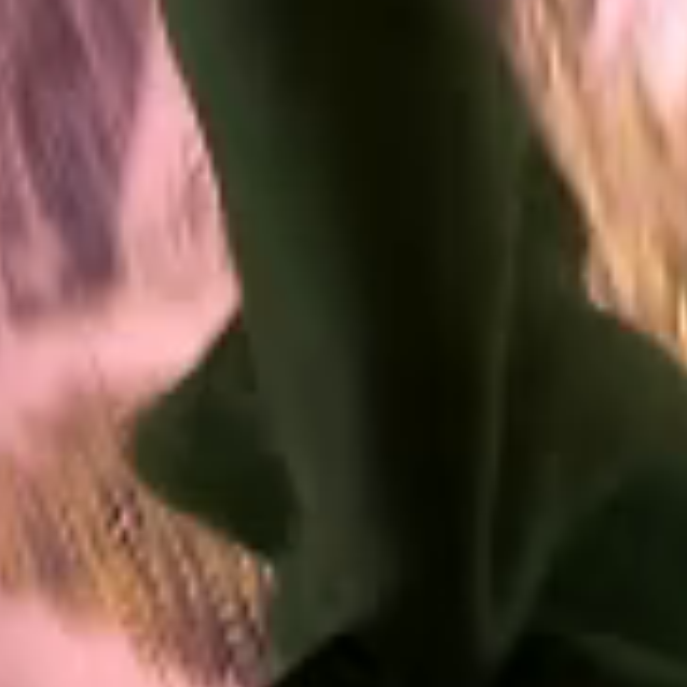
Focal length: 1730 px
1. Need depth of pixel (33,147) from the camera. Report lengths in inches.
21.2 inches
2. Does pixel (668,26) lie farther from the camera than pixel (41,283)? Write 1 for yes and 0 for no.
0
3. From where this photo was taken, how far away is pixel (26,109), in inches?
21.2 inches
